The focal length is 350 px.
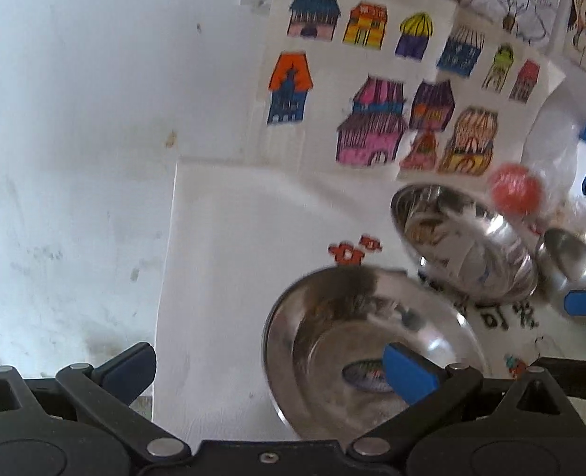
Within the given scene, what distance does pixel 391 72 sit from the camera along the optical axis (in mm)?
329

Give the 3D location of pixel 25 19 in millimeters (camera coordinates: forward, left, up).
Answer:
(218, 256, 224)

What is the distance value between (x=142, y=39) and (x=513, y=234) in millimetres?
421

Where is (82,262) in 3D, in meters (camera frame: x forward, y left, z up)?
(0.433, 0.297, -0.032)

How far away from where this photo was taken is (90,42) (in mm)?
258

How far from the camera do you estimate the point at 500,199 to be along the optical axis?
0.393 meters

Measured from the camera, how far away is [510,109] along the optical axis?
373 mm

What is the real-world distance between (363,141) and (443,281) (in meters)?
0.193

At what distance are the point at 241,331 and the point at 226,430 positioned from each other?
0.232 ft

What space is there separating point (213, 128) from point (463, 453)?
353 millimetres

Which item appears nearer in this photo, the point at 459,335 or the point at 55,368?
the point at 459,335

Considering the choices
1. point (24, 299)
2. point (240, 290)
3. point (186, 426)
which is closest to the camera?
point (186, 426)

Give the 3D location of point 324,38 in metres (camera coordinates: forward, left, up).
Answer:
(0.299, -0.033, 0.193)

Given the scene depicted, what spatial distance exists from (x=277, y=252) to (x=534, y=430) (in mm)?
244

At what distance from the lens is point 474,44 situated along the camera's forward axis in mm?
313

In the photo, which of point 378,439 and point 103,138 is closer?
point 378,439

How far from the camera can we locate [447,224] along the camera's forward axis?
34.4 cm

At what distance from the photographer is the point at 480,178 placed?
1.394 ft

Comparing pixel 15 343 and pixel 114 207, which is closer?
pixel 114 207

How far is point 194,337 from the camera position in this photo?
214 mm

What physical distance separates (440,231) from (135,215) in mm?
350

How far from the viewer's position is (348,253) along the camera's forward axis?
0.299 m

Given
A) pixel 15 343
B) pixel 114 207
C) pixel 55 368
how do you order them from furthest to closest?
1. pixel 55 368
2. pixel 15 343
3. pixel 114 207
